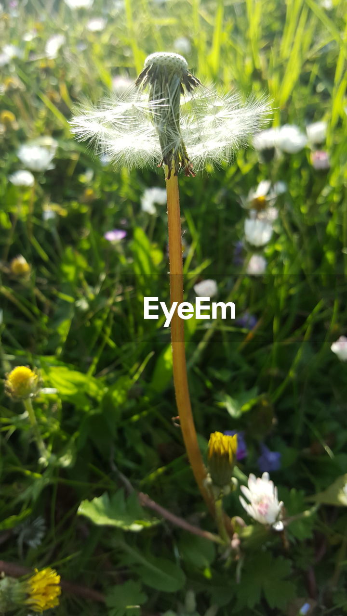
> I need to know which is nearer the camera, the curved dandelion stem at (180, 340) or the spot at (57, 445).
The curved dandelion stem at (180, 340).
> depth of the green leaf at (116, 512)
0.205m.
> how far away is the spot at (152, 478) from the camera in this shot
0.229m.
> Please estimate how far the spot at (262, 340) lies from the curved dandelion stem at (180, 340).
0.099m.
> what depth is the spot at (262, 340) at
0.275m.
> Work out how far the green leaf at (116, 512) is from the spot at (57, 445).
0.043m.
